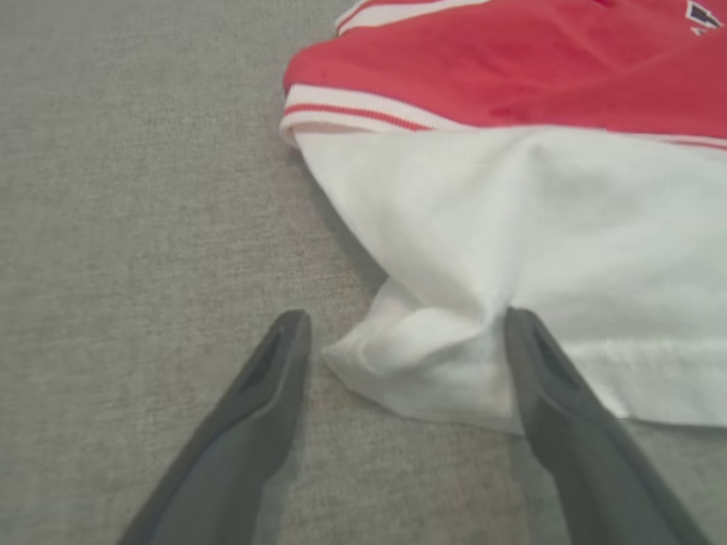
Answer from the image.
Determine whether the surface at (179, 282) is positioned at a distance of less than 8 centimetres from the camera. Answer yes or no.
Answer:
No
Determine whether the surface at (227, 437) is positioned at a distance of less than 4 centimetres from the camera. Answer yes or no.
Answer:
No
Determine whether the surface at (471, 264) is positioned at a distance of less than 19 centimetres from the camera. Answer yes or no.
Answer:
Yes
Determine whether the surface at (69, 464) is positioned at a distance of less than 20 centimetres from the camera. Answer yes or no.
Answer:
Yes
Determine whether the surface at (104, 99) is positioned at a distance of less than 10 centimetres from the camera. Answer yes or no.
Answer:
No
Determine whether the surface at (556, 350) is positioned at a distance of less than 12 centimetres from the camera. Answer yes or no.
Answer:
Yes
